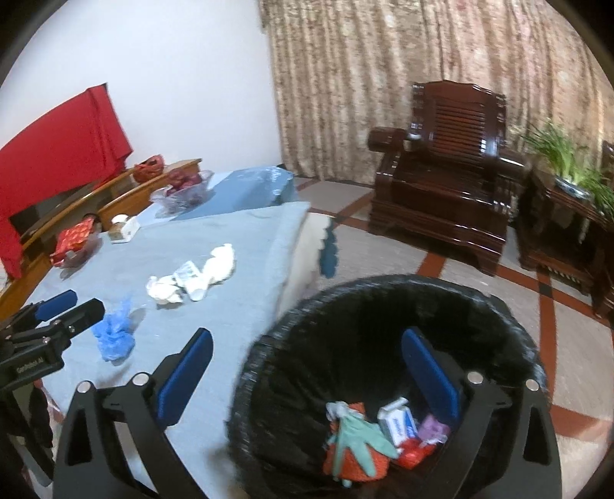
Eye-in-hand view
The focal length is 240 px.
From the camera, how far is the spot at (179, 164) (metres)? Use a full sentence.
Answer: The photo places the spot at (179, 164) at a depth of 1.46 m.
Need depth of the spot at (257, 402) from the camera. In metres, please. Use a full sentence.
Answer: Along the camera's viewing axis, the spot at (257, 402) is 0.20 m out.
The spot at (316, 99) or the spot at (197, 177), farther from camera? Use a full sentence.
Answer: Seen from the camera, of the spot at (316, 99) and the spot at (197, 177) the further one is the spot at (316, 99).
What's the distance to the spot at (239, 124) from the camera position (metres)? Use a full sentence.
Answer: In camera coordinates, the spot at (239, 124) has a depth of 2.00 m.
